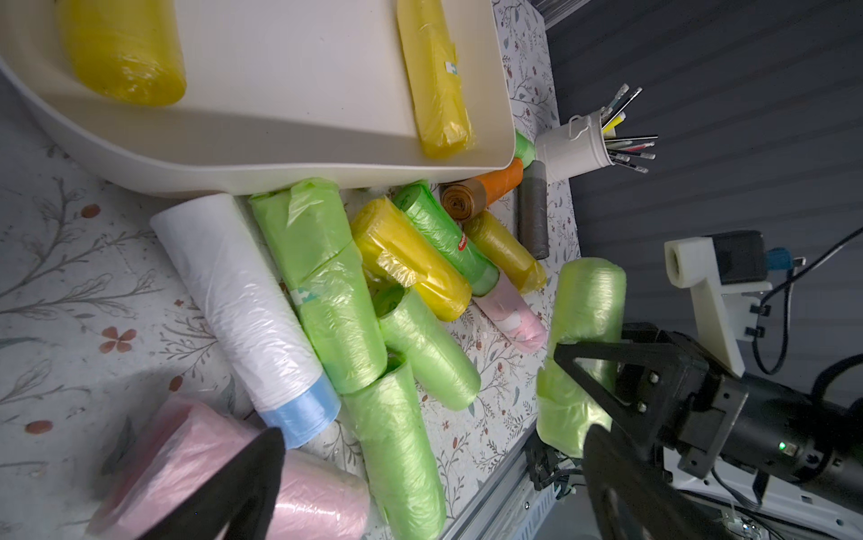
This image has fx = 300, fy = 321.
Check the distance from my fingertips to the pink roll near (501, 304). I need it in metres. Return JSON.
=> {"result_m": 0.276}
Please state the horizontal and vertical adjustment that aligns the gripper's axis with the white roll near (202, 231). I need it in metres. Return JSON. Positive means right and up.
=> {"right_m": -0.118, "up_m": 0.034}
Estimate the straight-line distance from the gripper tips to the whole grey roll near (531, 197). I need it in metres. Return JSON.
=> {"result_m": 0.437}
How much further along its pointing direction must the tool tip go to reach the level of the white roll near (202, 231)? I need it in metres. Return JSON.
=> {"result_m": 0.086}
